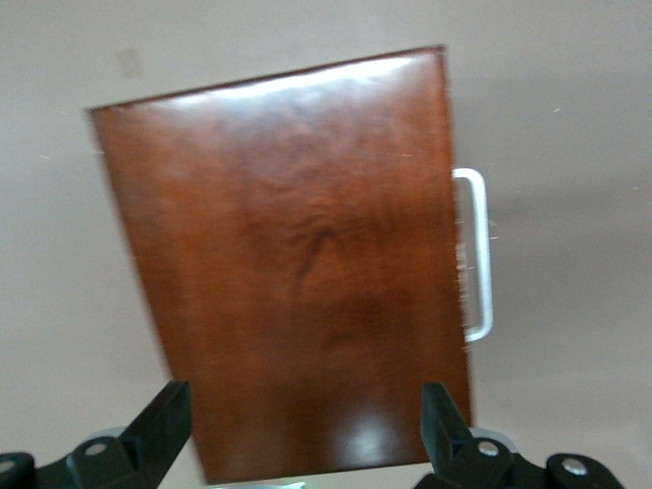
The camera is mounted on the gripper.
What's the hand-relative offset to the handle at [483, 247] in mm? Leave out the unit. Count right and down and forward as positive. 210, -34, 353
